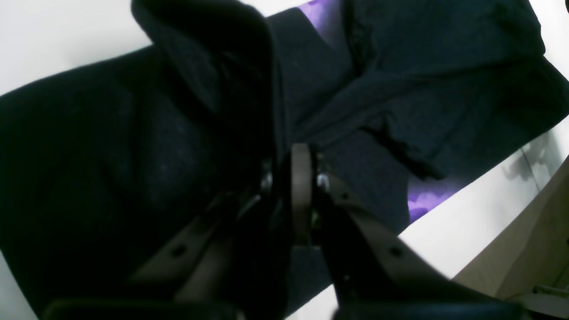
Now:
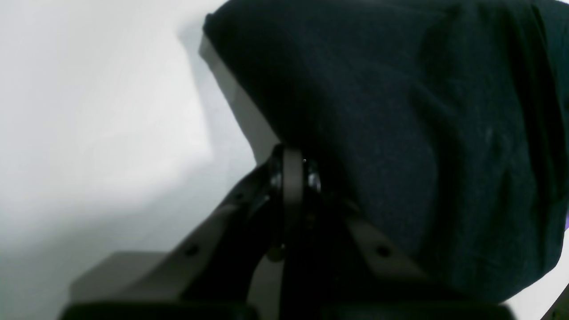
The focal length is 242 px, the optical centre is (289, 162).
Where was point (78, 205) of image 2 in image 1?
out of view
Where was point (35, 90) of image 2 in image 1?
out of view
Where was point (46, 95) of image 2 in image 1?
out of view
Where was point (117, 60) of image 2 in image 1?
out of view
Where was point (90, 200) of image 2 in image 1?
out of view
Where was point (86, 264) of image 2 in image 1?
out of view
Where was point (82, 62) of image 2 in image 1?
out of view
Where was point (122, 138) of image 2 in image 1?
out of view
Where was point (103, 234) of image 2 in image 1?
out of view
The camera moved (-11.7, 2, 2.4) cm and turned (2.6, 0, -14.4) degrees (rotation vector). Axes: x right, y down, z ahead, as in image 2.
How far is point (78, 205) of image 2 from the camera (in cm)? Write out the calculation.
Same point in image 1: out of view, so can't triangulate
Estimated depth ~ 9.8 cm
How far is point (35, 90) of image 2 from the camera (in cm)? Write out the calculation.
Same point in image 1: out of view, so can't triangulate
Estimated depth ~ 9.6 cm
